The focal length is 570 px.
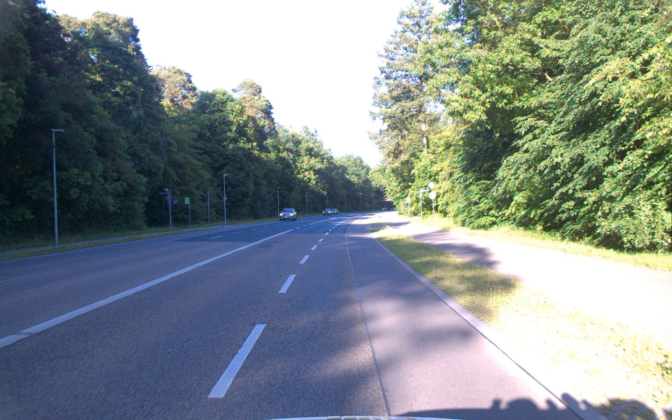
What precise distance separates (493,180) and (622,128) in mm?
17658

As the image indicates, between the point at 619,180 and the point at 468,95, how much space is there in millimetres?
9608

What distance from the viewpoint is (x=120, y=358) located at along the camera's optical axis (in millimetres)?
6011

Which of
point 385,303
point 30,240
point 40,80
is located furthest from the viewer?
point 30,240

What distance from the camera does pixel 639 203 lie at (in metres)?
15.9

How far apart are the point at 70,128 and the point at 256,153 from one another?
4086cm

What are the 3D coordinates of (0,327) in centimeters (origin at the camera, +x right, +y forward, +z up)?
(-469, 777, -158)

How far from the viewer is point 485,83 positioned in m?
25.4

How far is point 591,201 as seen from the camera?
1734 centimetres

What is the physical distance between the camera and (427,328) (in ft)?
25.0

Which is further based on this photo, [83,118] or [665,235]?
[83,118]

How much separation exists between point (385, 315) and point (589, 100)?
15.5m

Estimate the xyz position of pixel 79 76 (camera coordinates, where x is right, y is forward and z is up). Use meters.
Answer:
(-15.43, 33.32, 7.31)

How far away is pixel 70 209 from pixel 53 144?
528 cm

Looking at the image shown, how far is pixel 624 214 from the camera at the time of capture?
16446 millimetres

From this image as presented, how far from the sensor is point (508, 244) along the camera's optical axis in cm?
2379

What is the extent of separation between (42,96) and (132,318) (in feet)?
82.4

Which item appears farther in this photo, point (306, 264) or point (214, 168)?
point (214, 168)

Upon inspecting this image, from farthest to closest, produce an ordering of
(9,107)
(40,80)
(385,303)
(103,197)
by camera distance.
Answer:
1. (103,197)
2. (40,80)
3. (9,107)
4. (385,303)

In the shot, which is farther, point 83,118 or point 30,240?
point 83,118

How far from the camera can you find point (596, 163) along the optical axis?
1689cm

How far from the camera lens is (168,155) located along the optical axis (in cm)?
5515

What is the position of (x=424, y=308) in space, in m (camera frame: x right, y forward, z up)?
(1.36, 9.30, -1.60)
